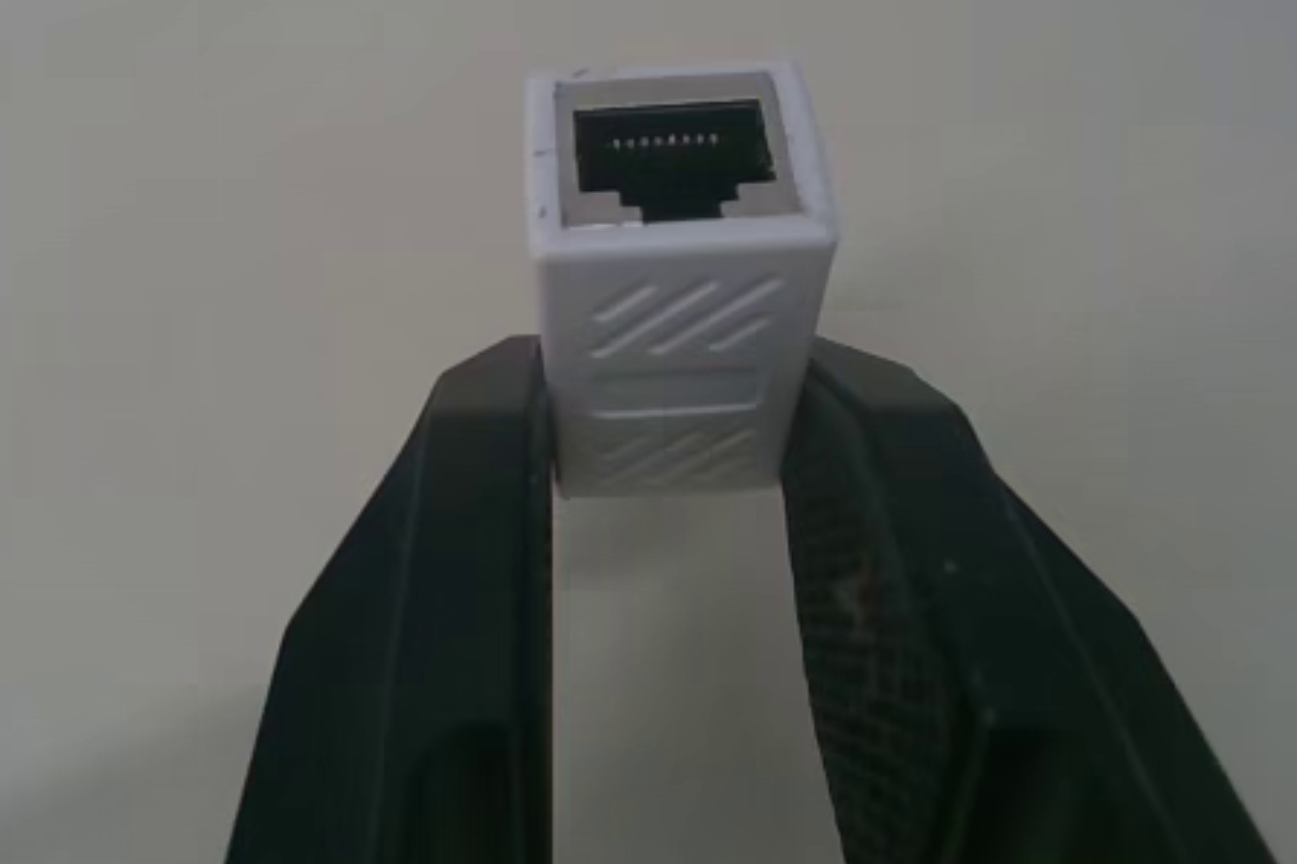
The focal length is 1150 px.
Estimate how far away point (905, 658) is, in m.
0.06
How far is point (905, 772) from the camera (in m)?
0.06
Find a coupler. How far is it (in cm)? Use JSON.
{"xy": [679, 274], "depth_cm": 8.0}
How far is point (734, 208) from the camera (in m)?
0.08
